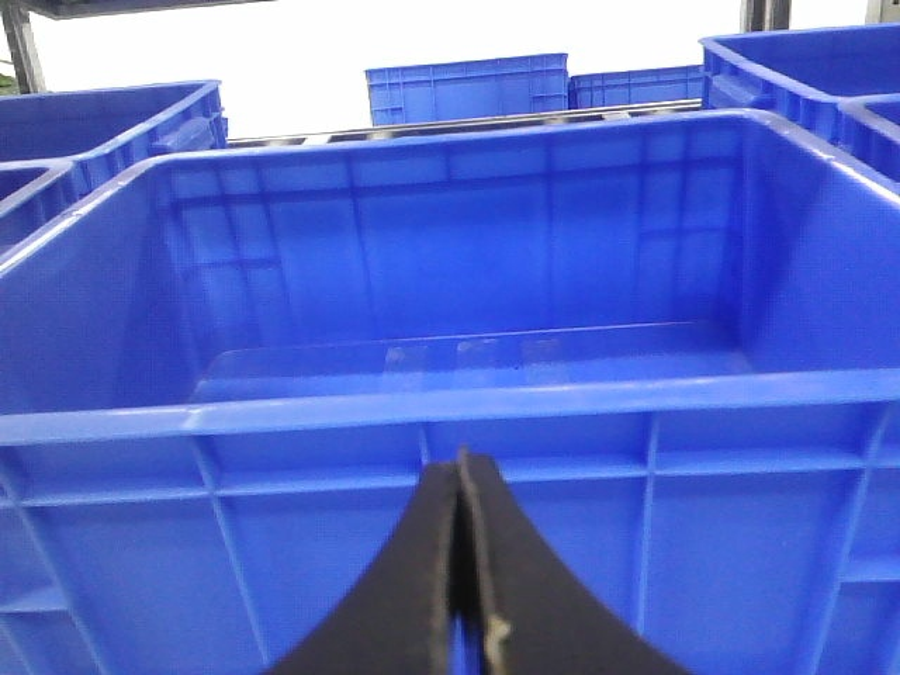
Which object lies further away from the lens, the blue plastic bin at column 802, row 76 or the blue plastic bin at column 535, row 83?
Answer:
The blue plastic bin at column 535, row 83.
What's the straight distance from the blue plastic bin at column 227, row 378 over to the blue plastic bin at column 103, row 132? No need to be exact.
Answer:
440 millimeters.
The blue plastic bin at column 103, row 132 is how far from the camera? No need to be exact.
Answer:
786 millimeters.
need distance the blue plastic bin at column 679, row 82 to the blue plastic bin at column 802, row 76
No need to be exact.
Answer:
969 millimeters.
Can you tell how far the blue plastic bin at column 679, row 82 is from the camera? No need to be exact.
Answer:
1640 millimeters.
